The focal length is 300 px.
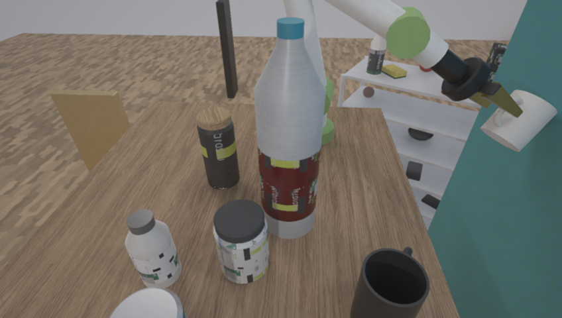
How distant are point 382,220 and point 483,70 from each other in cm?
30.7

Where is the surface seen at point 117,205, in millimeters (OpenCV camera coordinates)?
(-289, 83, 540)

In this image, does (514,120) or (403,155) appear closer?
(514,120)

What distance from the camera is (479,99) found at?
0.609 metres

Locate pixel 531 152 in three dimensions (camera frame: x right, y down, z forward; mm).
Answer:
(513, -14, 625)

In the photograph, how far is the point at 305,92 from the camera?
34.0cm

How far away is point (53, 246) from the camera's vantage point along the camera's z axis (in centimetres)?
47.2

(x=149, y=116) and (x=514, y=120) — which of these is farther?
(x=149, y=116)

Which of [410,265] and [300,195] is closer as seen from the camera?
[410,265]

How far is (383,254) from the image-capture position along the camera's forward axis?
35.0cm

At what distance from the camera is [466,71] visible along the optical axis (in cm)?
53.1

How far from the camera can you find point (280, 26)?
320 millimetres

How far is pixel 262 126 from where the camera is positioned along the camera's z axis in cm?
37.4

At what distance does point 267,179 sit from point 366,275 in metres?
0.174

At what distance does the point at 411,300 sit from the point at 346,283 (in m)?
0.089

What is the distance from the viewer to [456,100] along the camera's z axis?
0.557 meters

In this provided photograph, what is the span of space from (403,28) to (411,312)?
41.2 cm
